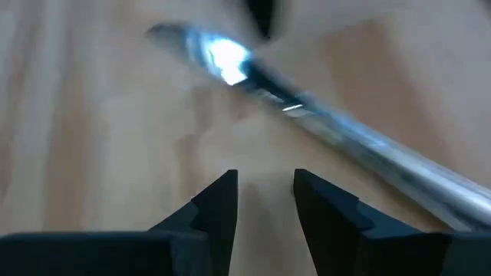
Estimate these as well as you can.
**Horizontal alignment with the knife near (456, 198) requires moving which way, left or right?**
It's right for the knife near (456, 198).

